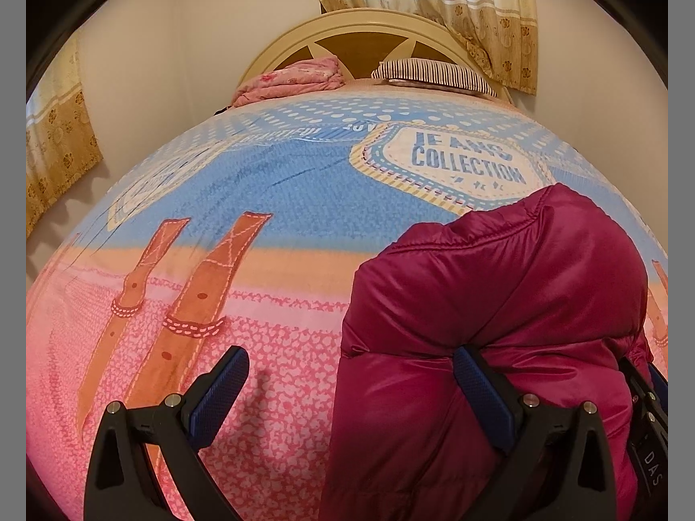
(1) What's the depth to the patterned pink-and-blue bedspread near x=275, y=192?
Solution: approx. 25.7cm
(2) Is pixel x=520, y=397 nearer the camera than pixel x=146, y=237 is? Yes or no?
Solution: yes
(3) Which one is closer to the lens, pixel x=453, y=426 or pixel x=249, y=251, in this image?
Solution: pixel x=453, y=426
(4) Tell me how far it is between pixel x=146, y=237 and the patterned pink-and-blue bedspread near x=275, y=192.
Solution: approx. 18.2cm
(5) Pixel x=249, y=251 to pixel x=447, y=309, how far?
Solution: approx. 16.2cm
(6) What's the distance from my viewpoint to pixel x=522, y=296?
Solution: approx. 8.9cm
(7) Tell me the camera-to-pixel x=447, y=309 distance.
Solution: approx. 10.0cm
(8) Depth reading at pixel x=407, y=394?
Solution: approx. 9.4cm
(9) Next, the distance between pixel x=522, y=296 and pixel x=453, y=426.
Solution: approx. 6.3cm
